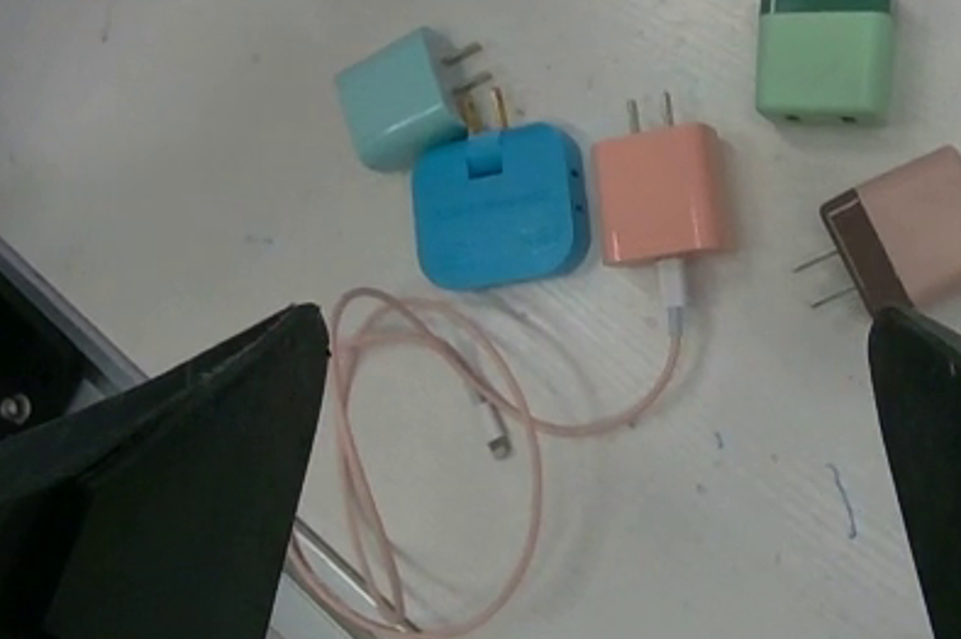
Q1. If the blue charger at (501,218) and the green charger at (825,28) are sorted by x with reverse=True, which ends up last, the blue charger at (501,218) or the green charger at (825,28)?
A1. The blue charger

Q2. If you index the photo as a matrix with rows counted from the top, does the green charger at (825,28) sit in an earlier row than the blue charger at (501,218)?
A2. Yes

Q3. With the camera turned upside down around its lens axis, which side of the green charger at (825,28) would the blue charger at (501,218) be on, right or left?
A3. Right

